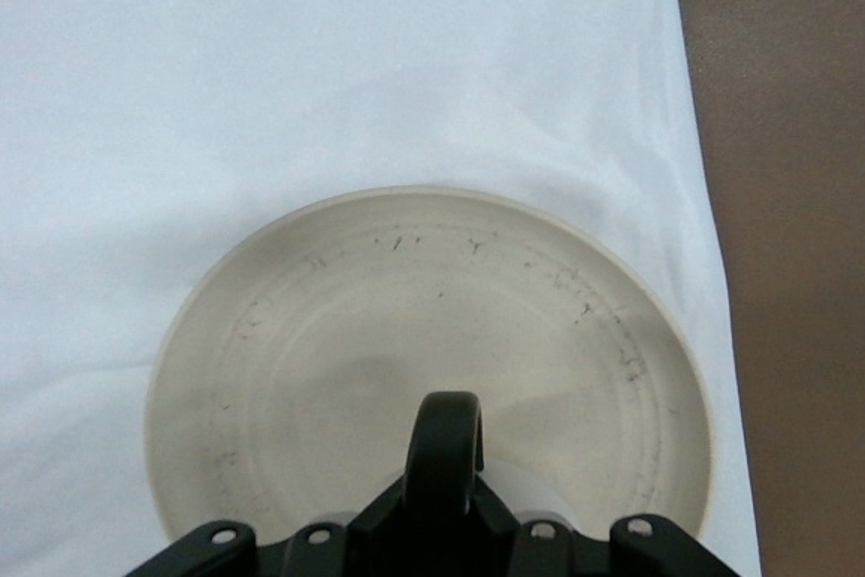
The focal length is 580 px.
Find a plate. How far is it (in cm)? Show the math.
Pixel: (377, 299)
Opposite edges: (156, 367), (691, 359)
Span in pixels = √((691 − 156)² + (367 − 359)²) = 535 px
Real span ≈ 21.9 cm
Depth = focal length × real span / span in pixels = 580 × 21.9 / 535 = 23.7 cm
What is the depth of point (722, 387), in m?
0.249
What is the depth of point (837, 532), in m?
0.266
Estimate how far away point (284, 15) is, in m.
0.222
